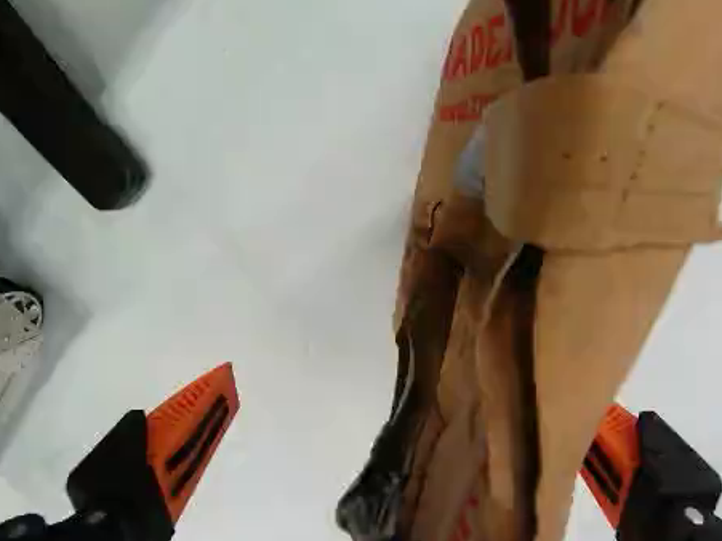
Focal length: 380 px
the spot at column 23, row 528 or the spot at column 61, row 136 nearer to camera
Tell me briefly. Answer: That's the spot at column 23, row 528.
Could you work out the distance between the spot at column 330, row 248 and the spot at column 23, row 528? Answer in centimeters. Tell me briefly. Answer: Close to 31.4 centimeters.
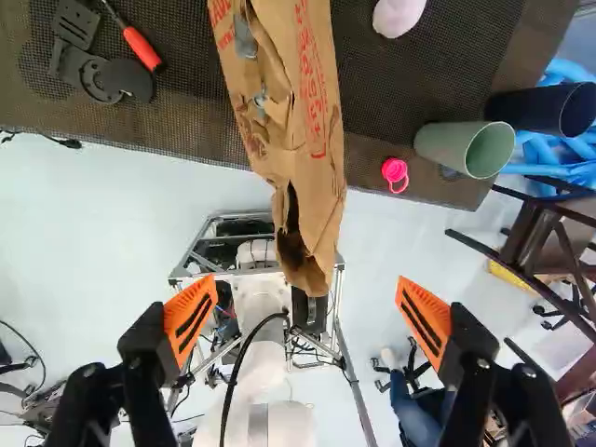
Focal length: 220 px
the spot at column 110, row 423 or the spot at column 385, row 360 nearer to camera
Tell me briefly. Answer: That's the spot at column 110, row 423.
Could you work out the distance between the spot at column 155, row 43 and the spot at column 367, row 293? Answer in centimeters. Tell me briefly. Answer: Close to 161.9 centimeters.
